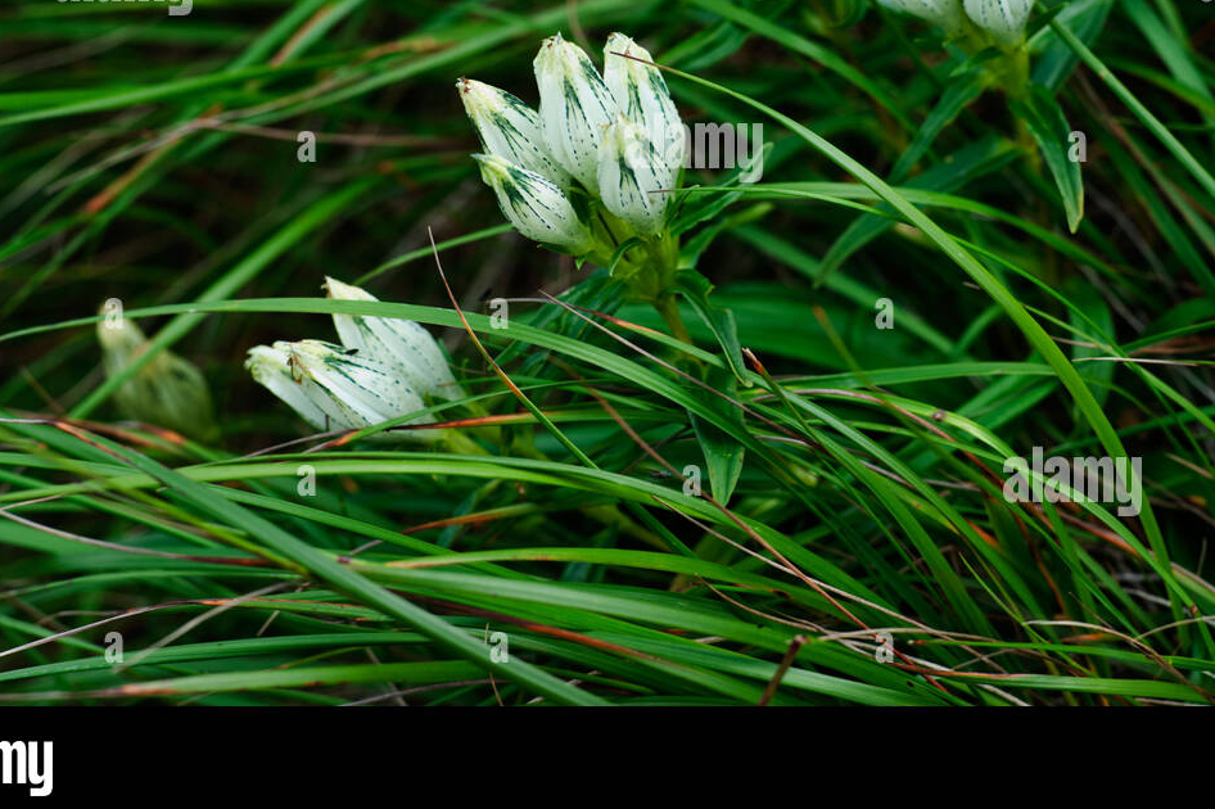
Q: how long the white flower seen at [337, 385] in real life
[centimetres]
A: 4.2 cm
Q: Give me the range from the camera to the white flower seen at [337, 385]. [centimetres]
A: 32.8 cm
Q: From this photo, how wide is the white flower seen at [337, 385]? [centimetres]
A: 1.8 cm
